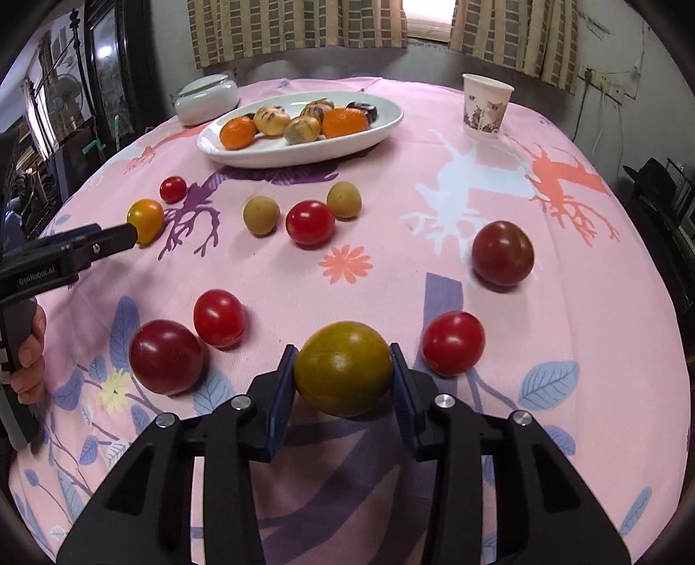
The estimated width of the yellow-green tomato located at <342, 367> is 1.5 inches.
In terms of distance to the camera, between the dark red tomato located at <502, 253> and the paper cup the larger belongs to the paper cup.
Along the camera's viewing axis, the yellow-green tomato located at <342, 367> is 3.7 inches out.
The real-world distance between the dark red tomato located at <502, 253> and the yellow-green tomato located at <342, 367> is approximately 4.2 inches.
